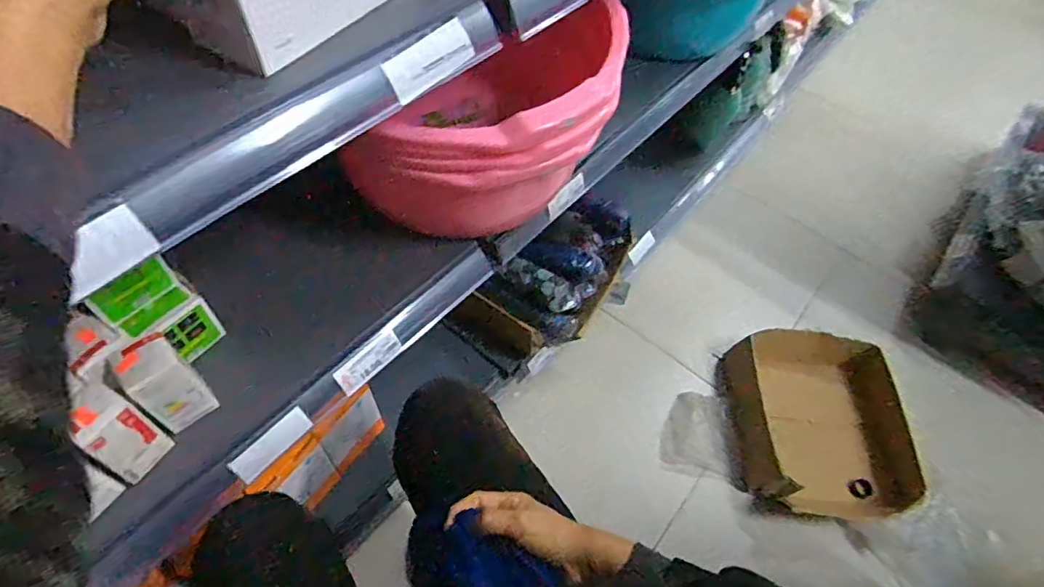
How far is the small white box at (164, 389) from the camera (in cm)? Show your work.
Opposite edges: (130, 344), (193, 423)
Actual size ~ 10.5 cm
Size in pixels = sqrt((193 - 130)**2 + (423 - 344)**2) = 101 px
Focal length ~ 560 px
Distance = focal length * actual size / size in pixels = 560 * 10.5 / 101 = 58.2 cm
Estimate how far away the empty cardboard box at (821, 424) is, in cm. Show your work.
Opposite edges: (730, 426), (909, 426)
Actual size ~ 36.4 cm
Size in pixels = 909 - 730 = 179 px
Distance = focal length * actual size / size in pixels = 560 * 36.4 / 179 = 113.9 cm
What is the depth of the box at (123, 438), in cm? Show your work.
Opposite edges: (74, 388), (159, 461)
Actual size ~ 11.0 cm
Size in pixels = sqrt((159 - 74)**2 + (461 - 388)**2) = 112 px
Distance = focal length * actual size / size in pixels = 560 * 11.0 / 112 = 55.0 cm
